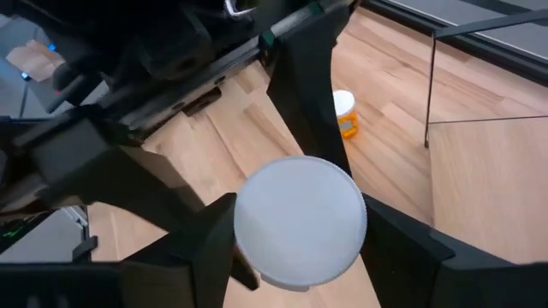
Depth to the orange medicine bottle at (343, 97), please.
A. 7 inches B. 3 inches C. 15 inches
C.
